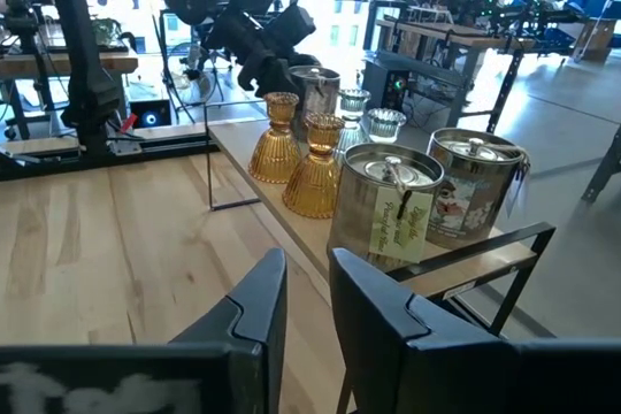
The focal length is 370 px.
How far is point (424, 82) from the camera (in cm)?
355.7
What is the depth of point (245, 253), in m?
0.54
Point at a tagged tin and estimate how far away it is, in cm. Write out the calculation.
Pixel: (390, 174)
Opposite edges: (338, 194), (428, 217)
Size in pixels = sqrt((428 - 338)**2 + (217 - 194)**2) = 93 px
True size ~ 7.0 cm
Depth = focal length * true size / size in pixels = 370 * 7.0 / 93 = 27.8 cm
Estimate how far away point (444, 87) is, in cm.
346.1
